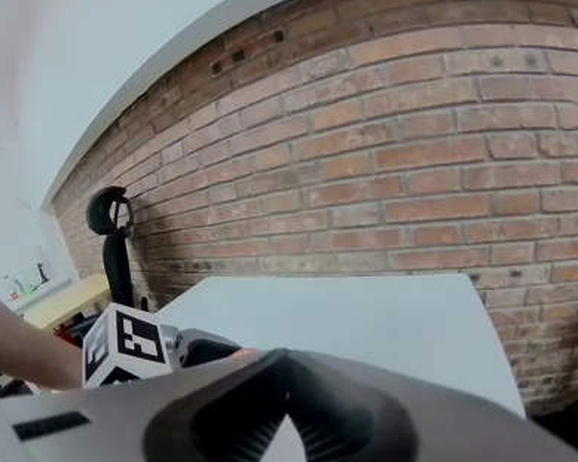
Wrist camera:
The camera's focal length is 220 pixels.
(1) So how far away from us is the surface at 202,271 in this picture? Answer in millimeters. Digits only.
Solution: 784
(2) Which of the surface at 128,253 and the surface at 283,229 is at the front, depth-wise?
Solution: surface at 283,229
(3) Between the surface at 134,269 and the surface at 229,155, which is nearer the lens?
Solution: surface at 229,155
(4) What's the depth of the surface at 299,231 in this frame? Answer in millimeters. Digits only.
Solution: 575
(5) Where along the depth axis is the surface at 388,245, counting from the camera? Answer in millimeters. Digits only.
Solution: 489
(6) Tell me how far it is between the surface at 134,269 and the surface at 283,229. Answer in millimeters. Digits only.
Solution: 905
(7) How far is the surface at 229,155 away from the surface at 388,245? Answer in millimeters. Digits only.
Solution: 468
